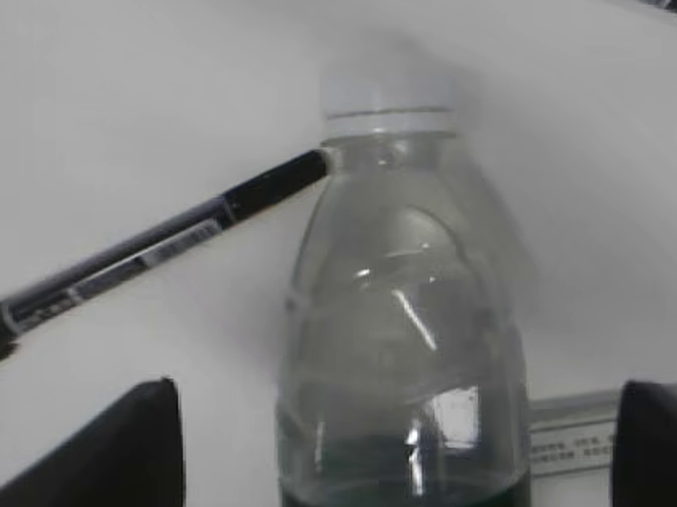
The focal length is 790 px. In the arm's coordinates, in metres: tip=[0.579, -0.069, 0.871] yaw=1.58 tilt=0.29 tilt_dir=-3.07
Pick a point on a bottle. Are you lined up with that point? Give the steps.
Bottle: at (376, 279)
Spot straight below the gripper: (395, 316)
Gap right in the picture ~ -0.006 m
Gap up in the picture ~ 0.009 m
Picture right, in the arm's axes = (cos(yaw), sin(yaw)) = (cos(1.58), sin(1.58)) = (-0.009, 1.000)
Picture up, in the arm's axes = (-sin(yaw), cos(yaw)) = (-1.000, -0.009)
Move = gap right * picture right + gap up * picture up = -0.006 * (-0.009, 1.000) + 0.009 * (-1.000, -0.009) = (-0.009, -0.006) m
New position = tip + move = (0.579, -0.069) + (-0.009, -0.006) = (0.570, -0.075) m
Distance to move = sqrt((-0.009)**2 + (-0.006)**2) = 0.011 m
Lined up (within 0.02 m)? 0.011 < 0.02, so yes
